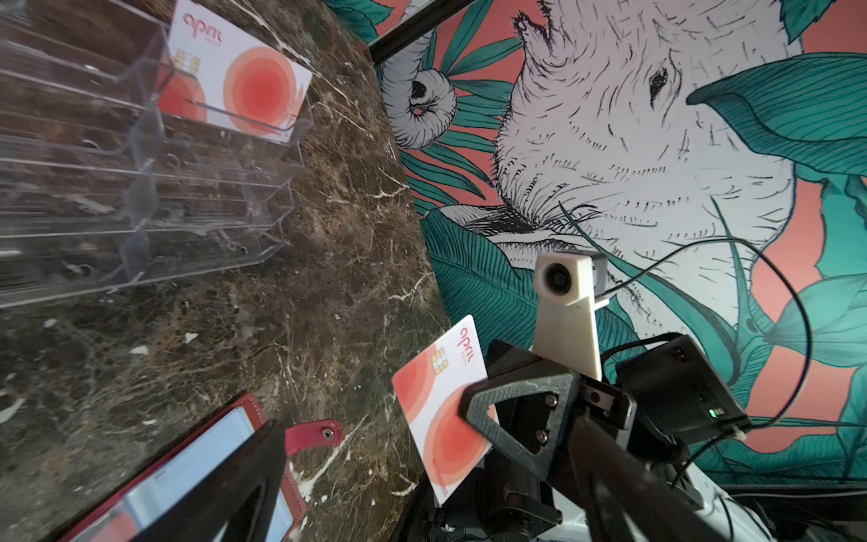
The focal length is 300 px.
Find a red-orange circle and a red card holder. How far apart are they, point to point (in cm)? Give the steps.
Red-orange circle: at (260, 98), depth ≈ 20.9 cm
Red card holder: at (317, 433), depth ≈ 24.7 cm
Difference across the image ≈ 23.7 cm
Depth difference = 24.7 − 20.9 = 3.8 cm
Distance = √(difference across the image² + depth difference²) = √(23.7² + 3.8²) = 24.0 cm
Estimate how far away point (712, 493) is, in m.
0.306
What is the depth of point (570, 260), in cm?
20.0
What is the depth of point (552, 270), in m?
0.216
